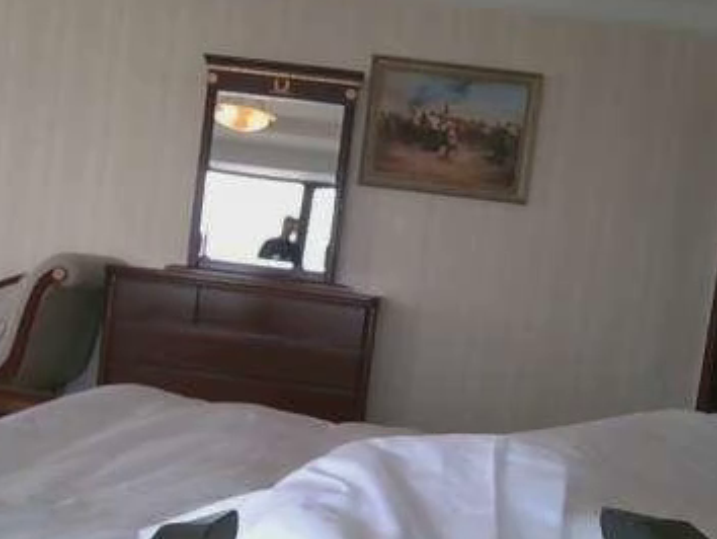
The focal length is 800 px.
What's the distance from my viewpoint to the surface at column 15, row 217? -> 3.741 m
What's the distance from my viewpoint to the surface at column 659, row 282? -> 3.611 m
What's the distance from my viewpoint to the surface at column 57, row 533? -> 0.916 m
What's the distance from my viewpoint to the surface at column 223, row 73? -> 3.646 m
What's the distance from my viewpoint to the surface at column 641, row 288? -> 3.614 m
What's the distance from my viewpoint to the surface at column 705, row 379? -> 3.494 m
